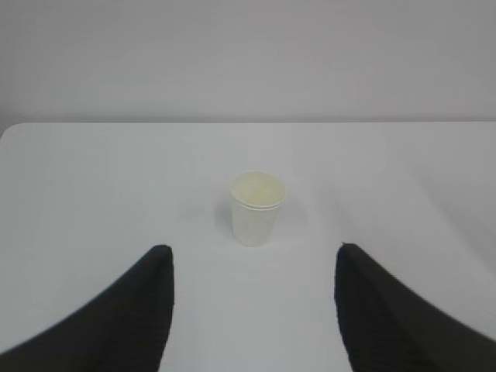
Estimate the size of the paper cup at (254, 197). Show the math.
True size ≈ 10.0 cm
Edge pixels: (238, 241), (264, 173)
Size in pixels = √((264 − 238)² + (241 − 173)²) = 73 px
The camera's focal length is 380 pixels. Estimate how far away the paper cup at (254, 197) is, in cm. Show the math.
Distance from the camera = focal length × true size / size in pixels = 380 × 10.0 / 73 = 52.1 cm
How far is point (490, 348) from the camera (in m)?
0.069
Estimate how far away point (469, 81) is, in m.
0.795
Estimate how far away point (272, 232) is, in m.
0.551
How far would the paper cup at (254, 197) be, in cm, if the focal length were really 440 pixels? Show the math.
Distance from the camera = focal length × true size / size in pixels = 440 × 10.0 / 73 = 60.3 cm
